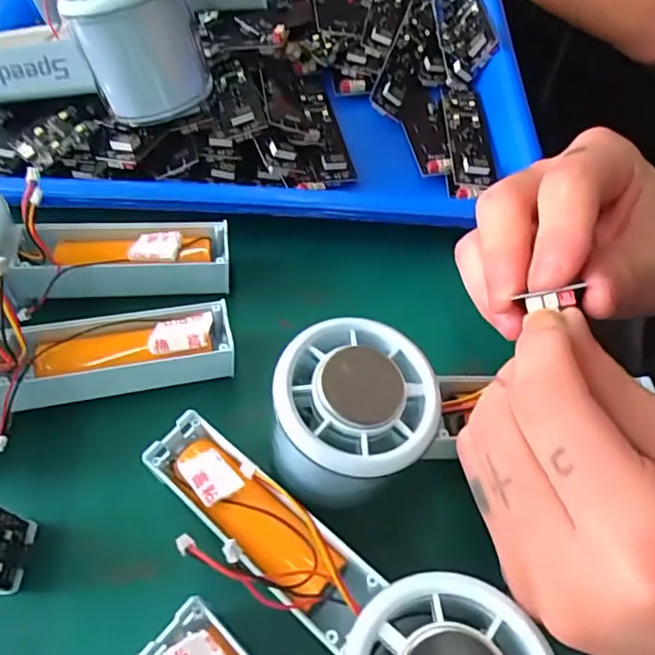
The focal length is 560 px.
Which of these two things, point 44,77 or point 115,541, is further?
point 44,77

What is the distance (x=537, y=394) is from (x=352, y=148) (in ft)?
0.700

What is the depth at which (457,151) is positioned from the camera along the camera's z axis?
1.012 ft

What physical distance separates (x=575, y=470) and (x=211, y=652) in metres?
0.122

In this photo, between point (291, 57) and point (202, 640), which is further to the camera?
point (291, 57)

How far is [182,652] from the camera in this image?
17.6 cm

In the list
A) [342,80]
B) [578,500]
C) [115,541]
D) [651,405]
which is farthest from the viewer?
[342,80]

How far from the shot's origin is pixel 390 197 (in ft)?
0.890

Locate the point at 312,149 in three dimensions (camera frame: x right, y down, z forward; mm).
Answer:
(-9, -100, 305)

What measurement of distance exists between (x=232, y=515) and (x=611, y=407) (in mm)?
128

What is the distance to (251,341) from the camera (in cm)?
26.6

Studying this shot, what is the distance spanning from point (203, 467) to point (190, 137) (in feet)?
0.575

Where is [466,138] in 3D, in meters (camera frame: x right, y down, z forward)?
(0.079, -0.108, 0.314)

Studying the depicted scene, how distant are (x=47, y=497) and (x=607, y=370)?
21.2 centimetres

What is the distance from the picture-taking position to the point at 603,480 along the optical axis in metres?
0.137

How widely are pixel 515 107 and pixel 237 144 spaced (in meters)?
0.180

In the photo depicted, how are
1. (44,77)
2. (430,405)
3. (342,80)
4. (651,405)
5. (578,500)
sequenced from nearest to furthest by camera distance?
(578,500) < (651,405) < (430,405) < (44,77) < (342,80)

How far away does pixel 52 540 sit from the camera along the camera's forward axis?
0.220m

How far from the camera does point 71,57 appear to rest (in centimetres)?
25.9

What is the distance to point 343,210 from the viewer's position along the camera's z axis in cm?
26.8

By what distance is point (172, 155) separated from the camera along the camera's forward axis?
0.281m

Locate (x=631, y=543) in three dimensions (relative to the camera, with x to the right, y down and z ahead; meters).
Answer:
(0.067, 0.048, 0.130)
